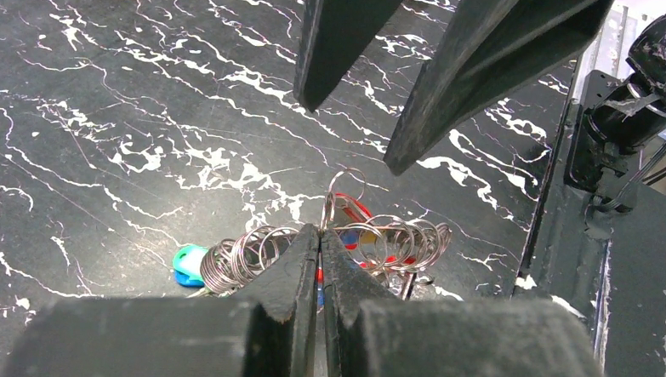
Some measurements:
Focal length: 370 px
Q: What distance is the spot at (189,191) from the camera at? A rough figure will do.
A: The camera is 0.30 m from the spot at (189,191).
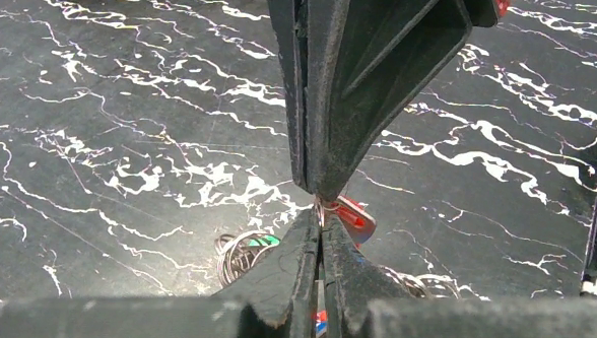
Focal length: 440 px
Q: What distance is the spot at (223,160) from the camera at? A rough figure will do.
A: The camera is 0.37 m from the spot at (223,160).
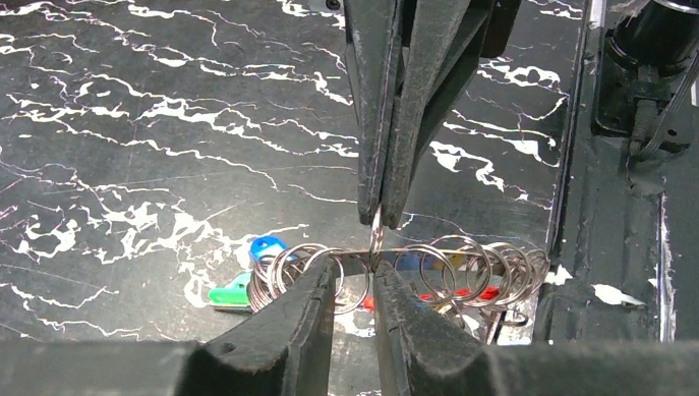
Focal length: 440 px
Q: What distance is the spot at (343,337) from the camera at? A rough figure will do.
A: The camera is 0.26 m from the spot at (343,337).
